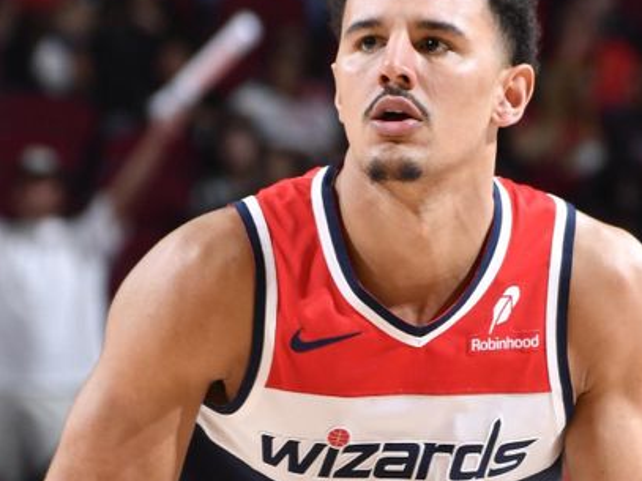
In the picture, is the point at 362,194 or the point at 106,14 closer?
the point at 362,194

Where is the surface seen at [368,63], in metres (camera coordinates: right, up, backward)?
(0.08, 0.31, -7.22)

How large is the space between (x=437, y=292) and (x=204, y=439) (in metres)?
0.50

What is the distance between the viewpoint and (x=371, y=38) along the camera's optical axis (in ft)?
23.9

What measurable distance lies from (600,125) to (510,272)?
16.4 m

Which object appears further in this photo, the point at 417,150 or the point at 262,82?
the point at 262,82

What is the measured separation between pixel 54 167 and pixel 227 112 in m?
3.75

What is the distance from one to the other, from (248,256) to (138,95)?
16125 mm

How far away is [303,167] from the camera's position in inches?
866

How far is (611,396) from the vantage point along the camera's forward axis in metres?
7.61

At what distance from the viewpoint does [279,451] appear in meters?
7.40

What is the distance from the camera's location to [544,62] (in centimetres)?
2501

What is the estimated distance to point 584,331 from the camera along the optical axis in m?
7.58

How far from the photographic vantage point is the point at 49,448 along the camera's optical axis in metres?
19.1

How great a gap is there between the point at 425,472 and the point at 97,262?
12.4 m

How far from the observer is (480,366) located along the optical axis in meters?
7.43

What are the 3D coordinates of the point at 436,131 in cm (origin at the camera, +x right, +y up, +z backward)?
(20, 19, -723)

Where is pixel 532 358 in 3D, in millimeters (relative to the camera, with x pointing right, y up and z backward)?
(381, -213, -7499)

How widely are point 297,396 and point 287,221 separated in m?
0.38

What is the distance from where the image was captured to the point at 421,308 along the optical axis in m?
7.58

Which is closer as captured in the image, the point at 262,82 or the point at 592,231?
the point at 592,231
